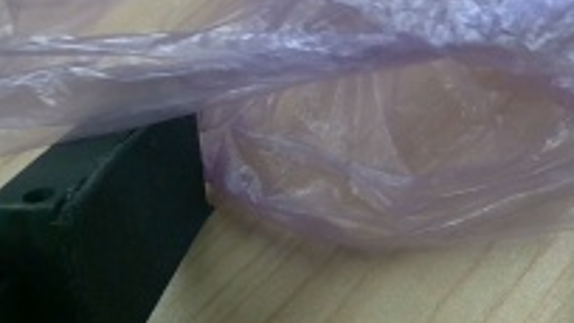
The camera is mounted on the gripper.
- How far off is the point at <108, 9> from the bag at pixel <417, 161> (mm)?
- 63 millimeters
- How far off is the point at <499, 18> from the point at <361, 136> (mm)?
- 30 millimeters
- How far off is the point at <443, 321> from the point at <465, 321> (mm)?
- 3 millimeters
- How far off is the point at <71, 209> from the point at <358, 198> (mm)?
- 40 millimeters
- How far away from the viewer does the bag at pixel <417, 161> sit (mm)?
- 91 millimeters
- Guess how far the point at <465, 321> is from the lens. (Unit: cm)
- 9.3 centimeters
